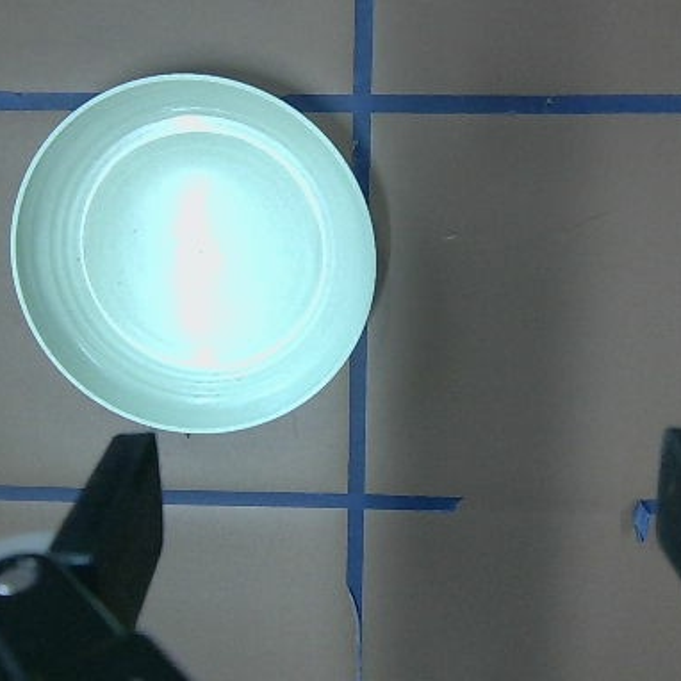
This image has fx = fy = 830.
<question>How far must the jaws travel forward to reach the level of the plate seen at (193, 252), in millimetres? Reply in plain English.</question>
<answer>Moving straight along its axis, the tool tip reaches the level of the plate seen at (193, 252) after 303 mm.</answer>
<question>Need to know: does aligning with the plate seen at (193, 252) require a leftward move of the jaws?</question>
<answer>yep</answer>
